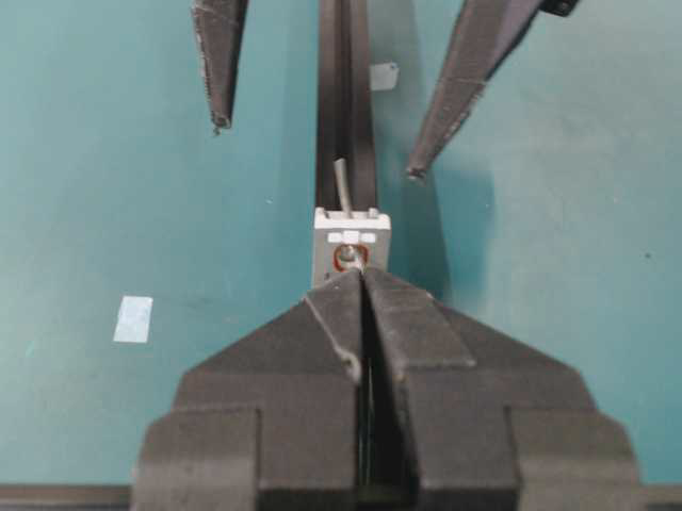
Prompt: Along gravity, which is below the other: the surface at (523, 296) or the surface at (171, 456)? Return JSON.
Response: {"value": "surface at (523, 296)"}

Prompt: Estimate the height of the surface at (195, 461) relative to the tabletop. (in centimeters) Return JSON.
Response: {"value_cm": 13.6}

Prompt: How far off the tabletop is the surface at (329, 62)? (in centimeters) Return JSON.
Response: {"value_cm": 3.6}

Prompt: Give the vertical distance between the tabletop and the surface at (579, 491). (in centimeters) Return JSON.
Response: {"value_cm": 13.6}

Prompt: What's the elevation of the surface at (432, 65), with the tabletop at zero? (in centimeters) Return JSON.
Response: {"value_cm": 0.0}

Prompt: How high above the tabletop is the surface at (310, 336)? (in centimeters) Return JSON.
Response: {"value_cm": 12.1}

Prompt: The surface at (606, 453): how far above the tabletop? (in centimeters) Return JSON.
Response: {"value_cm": 13.6}

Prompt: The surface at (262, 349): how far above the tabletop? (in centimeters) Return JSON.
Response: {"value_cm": 12.5}

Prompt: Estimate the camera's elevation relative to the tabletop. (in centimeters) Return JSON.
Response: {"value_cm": 19.2}

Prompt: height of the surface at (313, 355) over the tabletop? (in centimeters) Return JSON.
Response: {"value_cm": 12.6}

